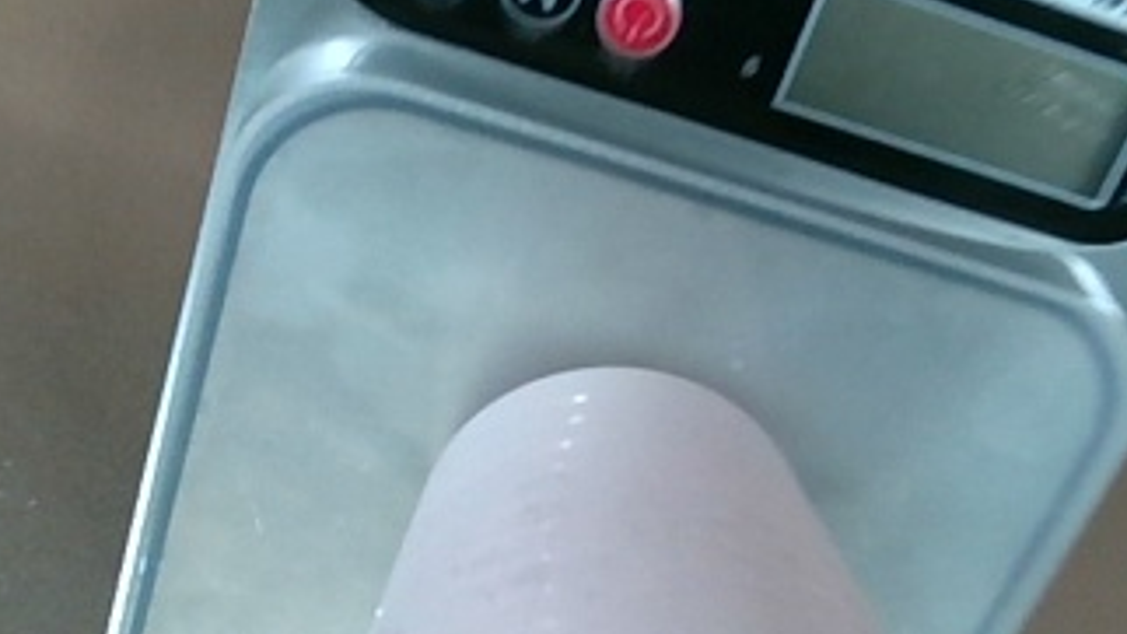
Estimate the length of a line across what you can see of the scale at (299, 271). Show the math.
True size ≈ 14.9 cm
Edge pixels: (210, 189), (1094, 503)
Apparent size = √((1094 - 210)² + (503 - 189)²) = 938 px
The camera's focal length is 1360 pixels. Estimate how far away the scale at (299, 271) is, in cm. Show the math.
Distance = focal length · true size / apparent size = 1360 · 14.9 / 938 = 21.6 cm
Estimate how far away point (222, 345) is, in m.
0.209
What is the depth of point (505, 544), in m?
0.173
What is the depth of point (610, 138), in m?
0.199
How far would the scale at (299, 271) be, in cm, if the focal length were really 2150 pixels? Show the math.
Distance = focal length · true size / apparent size = 2150 · 14.9 / 938 = 34.2 cm
